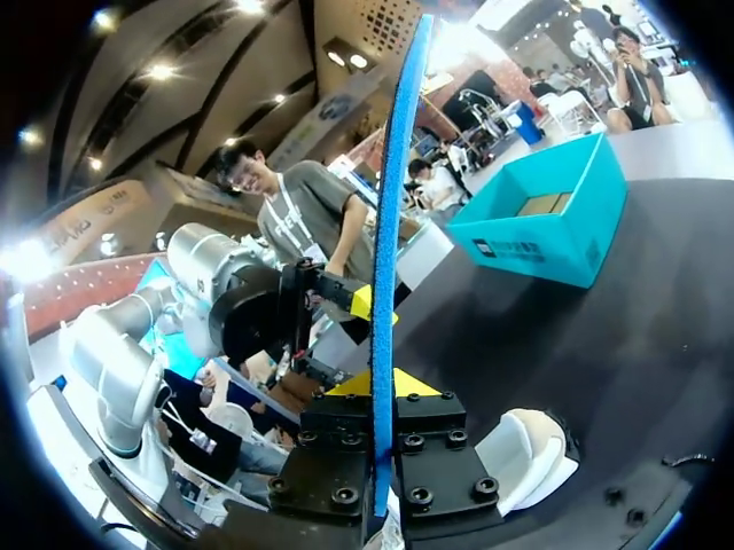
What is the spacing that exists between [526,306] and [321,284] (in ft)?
1.171

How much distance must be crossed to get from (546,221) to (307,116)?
7.036m

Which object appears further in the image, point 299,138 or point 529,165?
point 299,138

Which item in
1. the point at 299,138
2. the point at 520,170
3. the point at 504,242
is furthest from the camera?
the point at 299,138

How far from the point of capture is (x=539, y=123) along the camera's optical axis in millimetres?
3811

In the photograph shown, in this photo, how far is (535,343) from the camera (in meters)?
0.311

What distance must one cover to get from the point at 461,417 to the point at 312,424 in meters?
0.052

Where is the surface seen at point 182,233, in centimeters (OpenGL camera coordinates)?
(-31.2, 7.6, -27.3)

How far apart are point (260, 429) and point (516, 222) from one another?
236.5cm

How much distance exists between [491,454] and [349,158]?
681.4 cm

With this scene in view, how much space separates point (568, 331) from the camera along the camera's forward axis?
0.891 ft

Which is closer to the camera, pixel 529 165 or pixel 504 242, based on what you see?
pixel 504 242

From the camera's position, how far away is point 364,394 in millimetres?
86

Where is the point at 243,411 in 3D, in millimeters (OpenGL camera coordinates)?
(-940, -873, -1247)

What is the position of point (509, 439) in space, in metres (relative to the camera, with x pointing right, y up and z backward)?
(0.105, -0.132, -0.150)

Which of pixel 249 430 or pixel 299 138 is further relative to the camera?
pixel 299 138

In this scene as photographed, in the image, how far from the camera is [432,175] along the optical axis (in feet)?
7.855

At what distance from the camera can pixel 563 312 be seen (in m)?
0.300

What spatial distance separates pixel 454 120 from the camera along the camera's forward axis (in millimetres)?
5052

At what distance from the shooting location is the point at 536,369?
27.7 centimetres

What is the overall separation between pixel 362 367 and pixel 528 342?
1.614 feet

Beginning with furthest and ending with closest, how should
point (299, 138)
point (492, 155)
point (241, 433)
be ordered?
point (299, 138)
point (492, 155)
point (241, 433)

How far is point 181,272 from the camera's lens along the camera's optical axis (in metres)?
0.260
